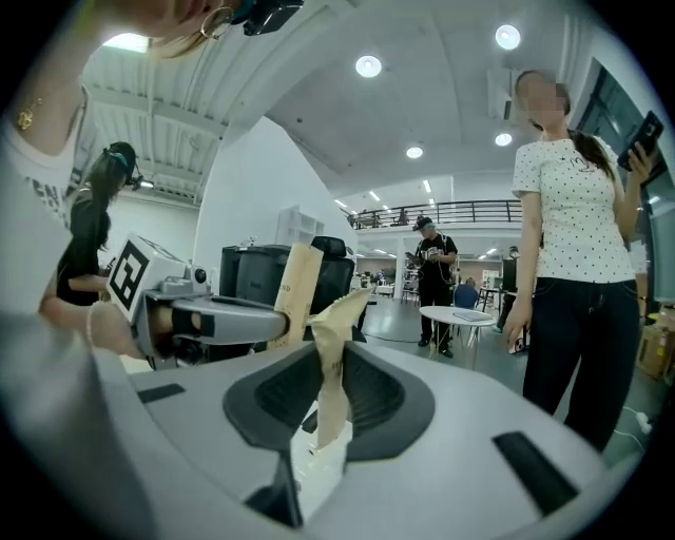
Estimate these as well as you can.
Query: camera distance: pixel x=476, y=324 less than pixel x=476, y=333? (Y/N)
Result: Y
Query: Could you estimate how far pixel x=362, y=150 is from the camera? (Unit: m)
Result: 5.11 m.
Query: Work out how far pixel x=339, y=155 is from pixel x=476, y=333. (Unit: m)
Result: Best guess: 6.88 m.
Query: Straight-line distance, pixel x=362, y=150 to pixel x=269, y=197? (Unit: m)
Result: Straight line: 4.59 m.
Query: Which one is closer up, pixel x=225, y=285 or pixel x=345, y=133?
Result: The closer one is pixel x=225, y=285.
